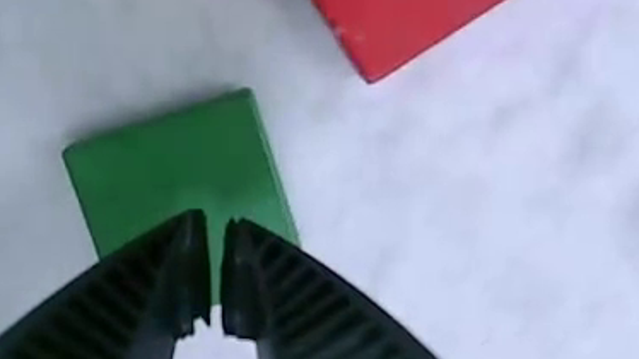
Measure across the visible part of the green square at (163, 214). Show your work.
Real span ~ 3.5 cm
Endpoints: (91, 238), (278, 178)
Span in the image = sqrt((278 - 91)**2 + (238 - 178)**2) = 196 px
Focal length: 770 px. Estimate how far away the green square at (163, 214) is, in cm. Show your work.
Distance from the camera = focal length * real span / span in the image = 770 * 3.5 / 196 = 13.8 cm
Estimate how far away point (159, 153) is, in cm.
13.5
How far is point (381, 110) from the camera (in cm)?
14.0
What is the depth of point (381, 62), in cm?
13.1
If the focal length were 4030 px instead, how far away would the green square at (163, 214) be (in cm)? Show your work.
Distance from the camera = focal length * real span / span in the image = 4030 * 3.5 / 196 = 72.0 cm
